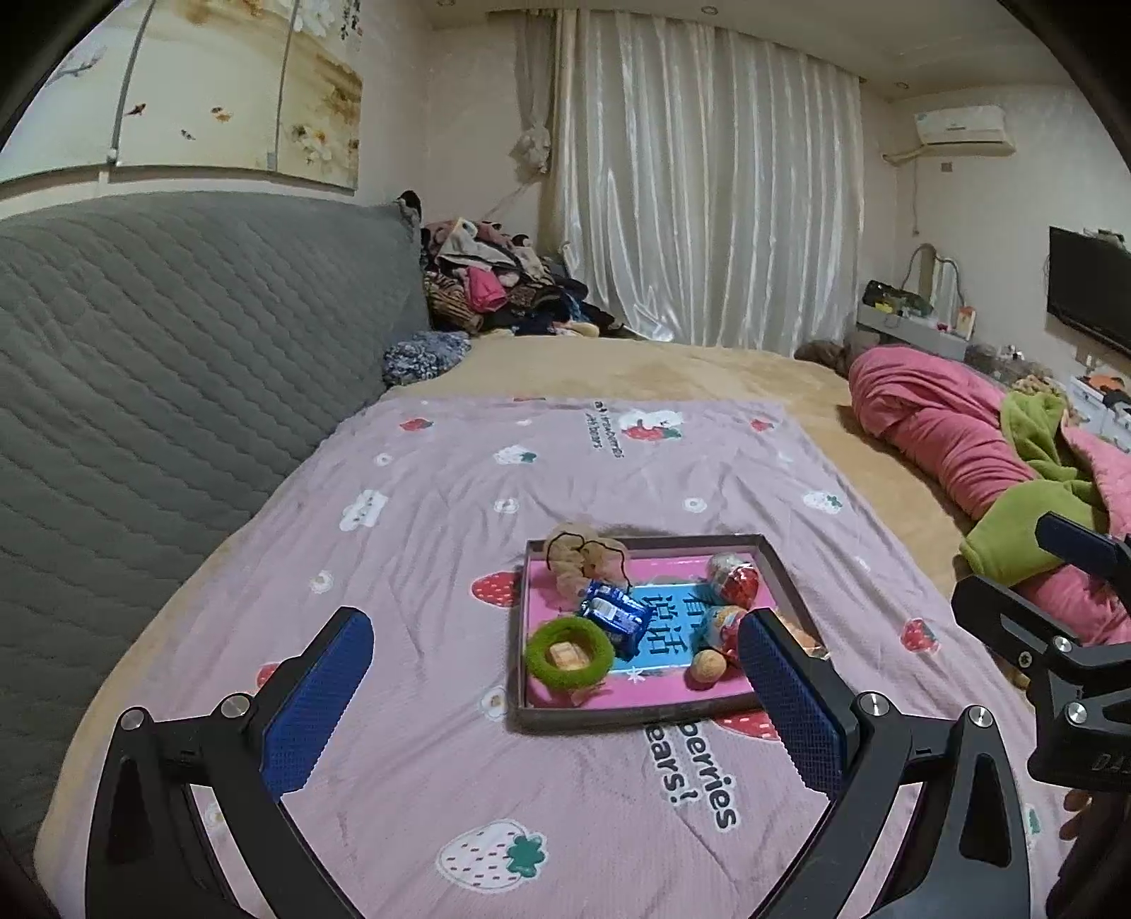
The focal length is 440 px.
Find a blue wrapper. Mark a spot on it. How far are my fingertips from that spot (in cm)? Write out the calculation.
Where the fingertips would meet: pixel (558, 598), depth ≈ 13.1 cm
Blue wrapper: pixel (606, 604), depth ≈ 42.2 cm
Ahead = object depth - fingertip depth = 42.2 - 13.1 = 29.1 cm
Right of the fingertips ≈ 4.7 cm
Down from the fingertips ≈ 8.4 cm
Total distance = √(ahead² + right² + down²) = √(29.1² + 4.7² + 8.4²) = 30.7 cm
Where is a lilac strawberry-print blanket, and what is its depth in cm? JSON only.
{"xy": [430, 809], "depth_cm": 25.4}
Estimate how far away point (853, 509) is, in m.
0.602
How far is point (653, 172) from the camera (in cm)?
200.6
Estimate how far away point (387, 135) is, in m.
1.454
